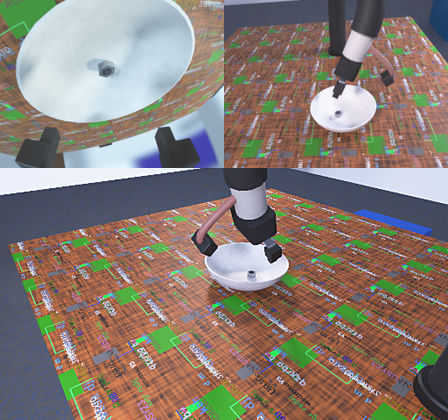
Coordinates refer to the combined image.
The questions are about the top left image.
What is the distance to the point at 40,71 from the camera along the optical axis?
0.373 ft

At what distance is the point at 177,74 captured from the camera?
0.490 ft

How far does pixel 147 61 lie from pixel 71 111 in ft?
0.408

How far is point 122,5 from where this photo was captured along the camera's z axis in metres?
0.089

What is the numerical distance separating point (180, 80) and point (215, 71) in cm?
15.7

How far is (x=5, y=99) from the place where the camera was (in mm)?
163

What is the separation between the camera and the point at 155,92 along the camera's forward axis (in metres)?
0.183

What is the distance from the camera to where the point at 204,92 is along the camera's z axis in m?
0.419

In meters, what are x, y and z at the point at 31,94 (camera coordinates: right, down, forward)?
(-0.079, 0.011, 0.110)

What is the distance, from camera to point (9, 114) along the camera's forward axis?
20.0cm

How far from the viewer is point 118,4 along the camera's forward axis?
88mm

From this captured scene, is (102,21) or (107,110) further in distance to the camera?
(107,110)

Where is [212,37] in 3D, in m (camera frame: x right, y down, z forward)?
(0.182, -0.082, 0.173)

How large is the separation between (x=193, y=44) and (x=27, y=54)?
14.5cm

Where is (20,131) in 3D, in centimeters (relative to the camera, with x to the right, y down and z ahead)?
(-25.6, 13.8, 28.2)

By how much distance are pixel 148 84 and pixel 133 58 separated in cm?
4.8

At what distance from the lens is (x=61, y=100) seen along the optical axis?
0.158 metres

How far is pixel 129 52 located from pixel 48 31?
9.9cm

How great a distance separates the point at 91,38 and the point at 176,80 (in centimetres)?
11.7
